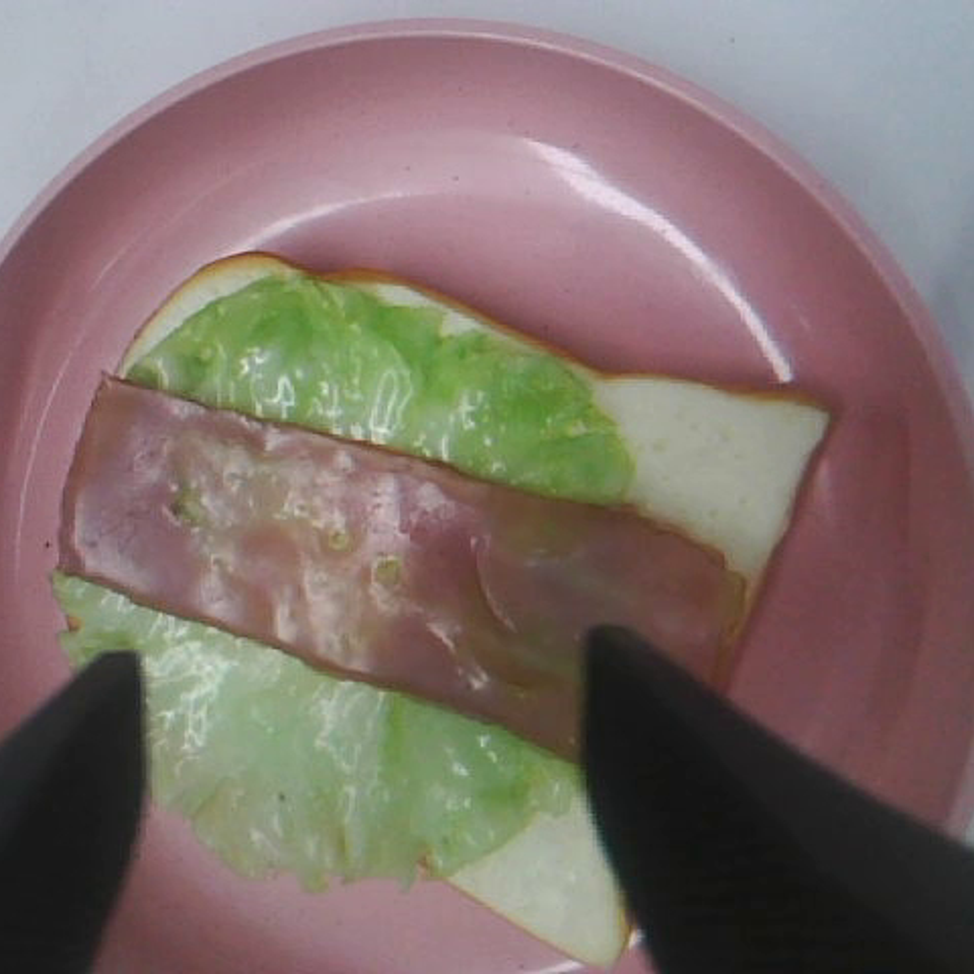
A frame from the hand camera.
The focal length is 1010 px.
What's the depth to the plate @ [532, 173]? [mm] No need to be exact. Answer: The camera is separated from the plate by 208 millimeters.
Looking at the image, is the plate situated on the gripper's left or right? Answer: In the photo, the plate is found to the right of the gripper.
